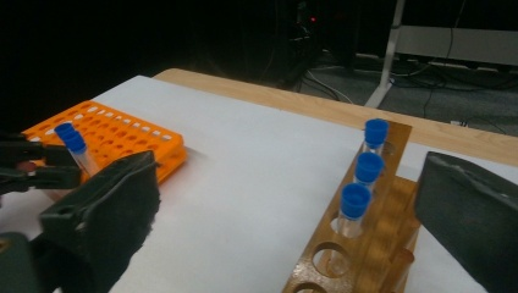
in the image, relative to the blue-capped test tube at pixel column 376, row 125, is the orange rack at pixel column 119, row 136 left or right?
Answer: Left.
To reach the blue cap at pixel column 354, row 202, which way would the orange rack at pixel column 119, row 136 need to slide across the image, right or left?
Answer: Right.
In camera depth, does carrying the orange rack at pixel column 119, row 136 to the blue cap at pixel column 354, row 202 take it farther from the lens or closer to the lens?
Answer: Closer.
